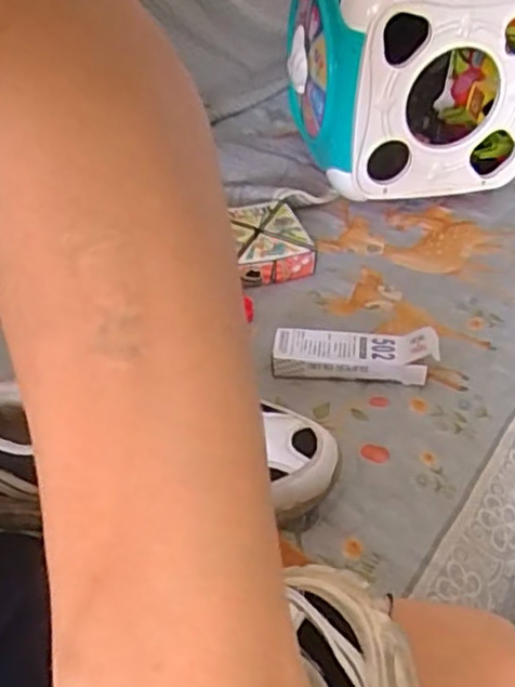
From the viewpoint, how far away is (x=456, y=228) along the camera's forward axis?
0.71 m

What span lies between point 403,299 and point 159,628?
52.7cm

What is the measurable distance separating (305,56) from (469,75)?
21.1 centimetres

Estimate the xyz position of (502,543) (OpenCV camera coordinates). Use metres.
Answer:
(0.161, 0.132, 0.454)

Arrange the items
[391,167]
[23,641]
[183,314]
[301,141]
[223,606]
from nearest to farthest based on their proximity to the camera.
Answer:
[223,606]
[183,314]
[23,641]
[391,167]
[301,141]

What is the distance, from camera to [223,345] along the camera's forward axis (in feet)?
0.55

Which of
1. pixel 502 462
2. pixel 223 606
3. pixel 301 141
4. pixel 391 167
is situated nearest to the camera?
pixel 223 606

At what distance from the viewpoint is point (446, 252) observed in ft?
2.23

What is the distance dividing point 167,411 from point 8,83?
91 millimetres

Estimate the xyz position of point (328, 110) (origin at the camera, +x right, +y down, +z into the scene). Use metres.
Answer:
(0.072, -0.230, 0.746)

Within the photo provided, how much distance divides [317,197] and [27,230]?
1.980ft

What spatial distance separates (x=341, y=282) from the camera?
2.161 feet

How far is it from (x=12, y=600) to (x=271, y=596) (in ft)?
0.78

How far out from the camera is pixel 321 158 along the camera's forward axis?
79.6 cm

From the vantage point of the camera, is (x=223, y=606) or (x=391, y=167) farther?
(x=391, y=167)

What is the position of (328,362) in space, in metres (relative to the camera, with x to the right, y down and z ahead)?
(0.054, 0.016, 0.546)

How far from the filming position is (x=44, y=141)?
7.06 inches

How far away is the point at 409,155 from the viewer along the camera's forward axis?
0.70 metres

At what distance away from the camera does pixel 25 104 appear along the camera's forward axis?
0.18 m

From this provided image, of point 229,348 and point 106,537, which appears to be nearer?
point 106,537

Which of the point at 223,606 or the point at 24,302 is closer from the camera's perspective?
the point at 223,606

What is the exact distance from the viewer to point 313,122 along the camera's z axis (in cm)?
73.1

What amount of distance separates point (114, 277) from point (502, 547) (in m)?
0.38
